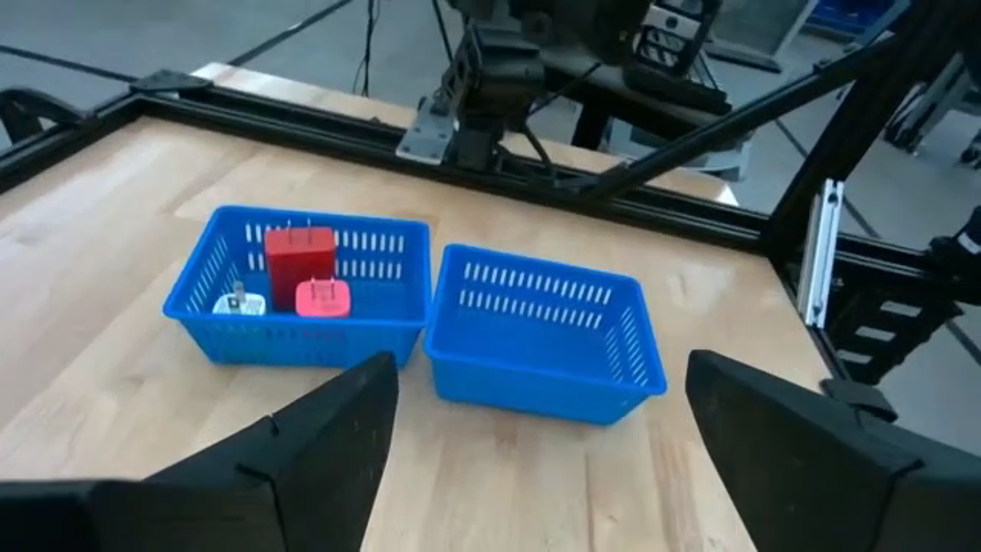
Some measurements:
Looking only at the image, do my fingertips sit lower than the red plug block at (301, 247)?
yes
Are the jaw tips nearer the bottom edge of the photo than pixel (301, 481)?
no
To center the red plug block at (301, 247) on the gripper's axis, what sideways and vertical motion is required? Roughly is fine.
left 0.14m and down 0.04m
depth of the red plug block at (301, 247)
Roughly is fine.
0.33m
